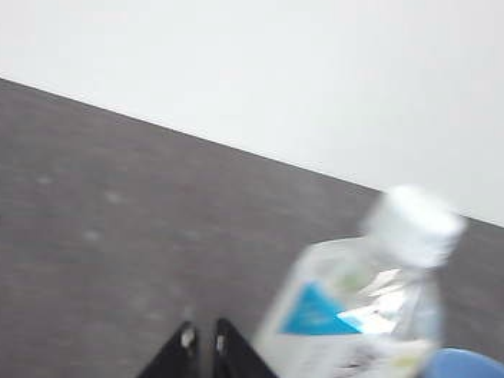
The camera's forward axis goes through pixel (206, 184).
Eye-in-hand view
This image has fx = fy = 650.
(1) Along the camera axes (x forward, y right, z up), how far is the bottle from the camera in each direction? Give signed values in centimetres.
Solution: (24.3, 5.3, -5.4)
